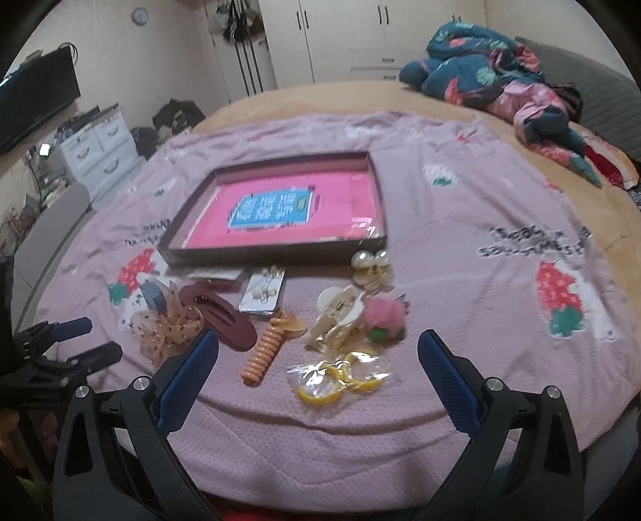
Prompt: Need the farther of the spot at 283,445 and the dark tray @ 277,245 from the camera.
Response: I think the dark tray @ 277,245.

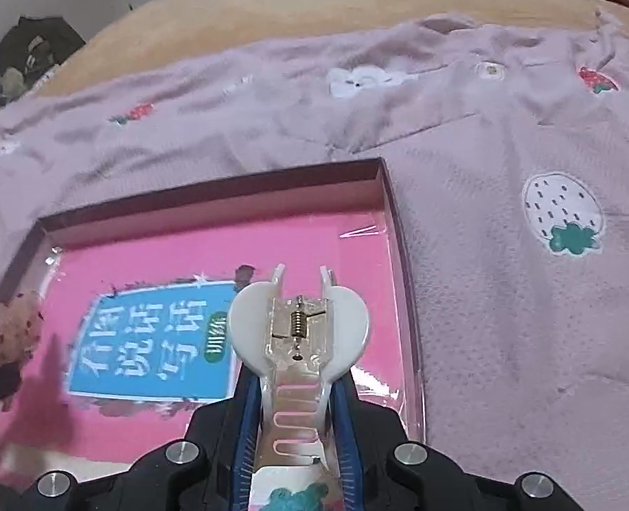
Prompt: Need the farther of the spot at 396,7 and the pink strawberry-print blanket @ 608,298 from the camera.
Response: I think the spot at 396,7.

